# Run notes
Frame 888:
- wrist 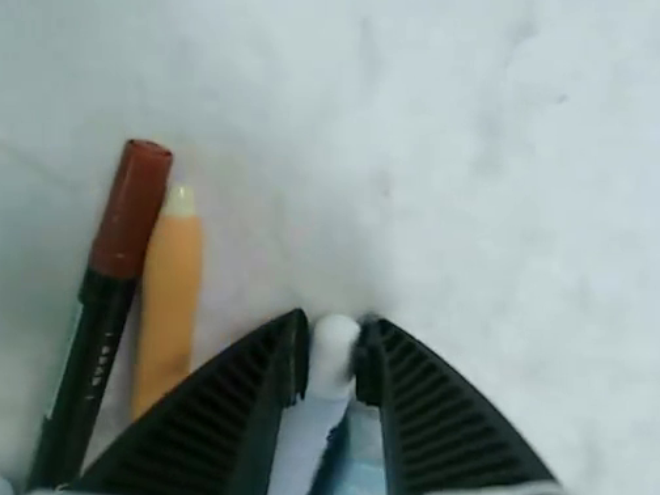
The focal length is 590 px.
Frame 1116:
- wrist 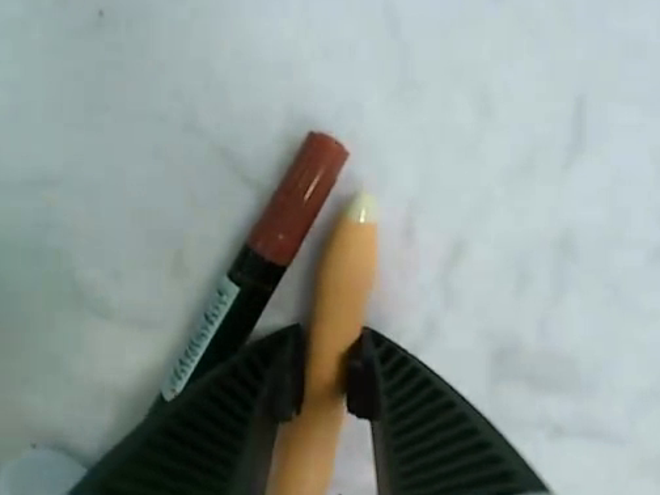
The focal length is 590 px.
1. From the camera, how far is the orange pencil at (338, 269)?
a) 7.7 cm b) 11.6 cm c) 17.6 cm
b)
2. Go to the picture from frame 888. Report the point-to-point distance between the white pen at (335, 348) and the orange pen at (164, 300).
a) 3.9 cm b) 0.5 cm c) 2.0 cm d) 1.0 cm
a)
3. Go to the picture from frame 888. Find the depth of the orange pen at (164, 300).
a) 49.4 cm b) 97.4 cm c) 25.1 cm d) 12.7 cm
d)
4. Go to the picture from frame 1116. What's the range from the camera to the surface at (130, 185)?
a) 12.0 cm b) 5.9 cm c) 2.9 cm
a)
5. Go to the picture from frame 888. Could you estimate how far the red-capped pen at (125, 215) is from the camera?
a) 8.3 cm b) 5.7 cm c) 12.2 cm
c)
